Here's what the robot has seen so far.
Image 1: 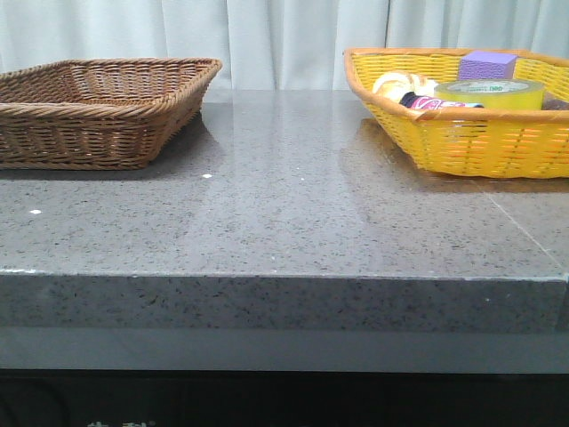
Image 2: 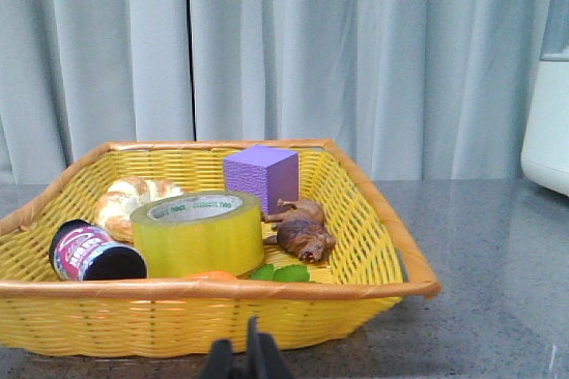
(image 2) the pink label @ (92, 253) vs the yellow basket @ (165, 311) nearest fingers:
yellow basket
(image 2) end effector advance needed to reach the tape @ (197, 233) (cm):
26.1
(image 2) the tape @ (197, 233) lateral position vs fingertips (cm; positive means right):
-3.3
